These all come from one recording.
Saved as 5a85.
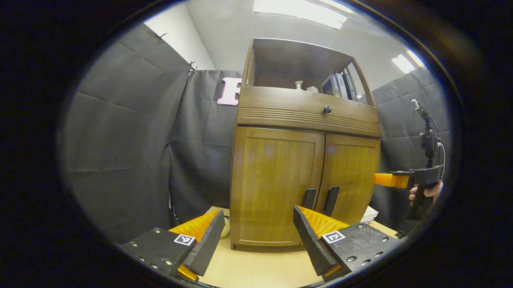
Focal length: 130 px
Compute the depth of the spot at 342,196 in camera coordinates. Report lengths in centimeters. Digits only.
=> 35.7
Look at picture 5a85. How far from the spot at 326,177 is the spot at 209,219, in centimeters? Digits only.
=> 38.3
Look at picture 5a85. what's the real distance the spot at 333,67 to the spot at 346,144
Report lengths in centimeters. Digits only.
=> 60.4
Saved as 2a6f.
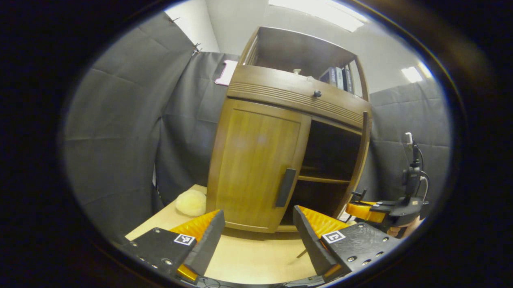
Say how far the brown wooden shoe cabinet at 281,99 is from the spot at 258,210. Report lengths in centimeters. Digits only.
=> 43.3
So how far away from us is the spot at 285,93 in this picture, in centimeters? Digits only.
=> 37.6
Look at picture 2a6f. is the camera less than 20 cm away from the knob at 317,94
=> No
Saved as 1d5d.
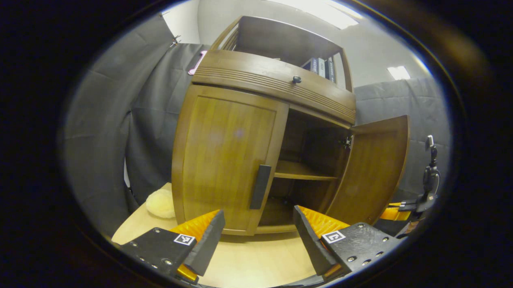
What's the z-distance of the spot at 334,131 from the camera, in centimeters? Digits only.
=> 50.2
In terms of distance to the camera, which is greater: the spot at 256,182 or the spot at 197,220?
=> spot at 256,182
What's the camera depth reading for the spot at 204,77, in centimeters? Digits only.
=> 27.3
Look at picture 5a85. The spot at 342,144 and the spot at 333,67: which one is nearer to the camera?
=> spot at 342,144
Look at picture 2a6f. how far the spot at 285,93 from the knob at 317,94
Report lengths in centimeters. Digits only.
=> 11.4
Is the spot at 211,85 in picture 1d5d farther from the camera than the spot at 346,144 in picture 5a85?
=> No
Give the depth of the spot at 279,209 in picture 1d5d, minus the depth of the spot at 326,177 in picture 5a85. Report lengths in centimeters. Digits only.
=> 21.0
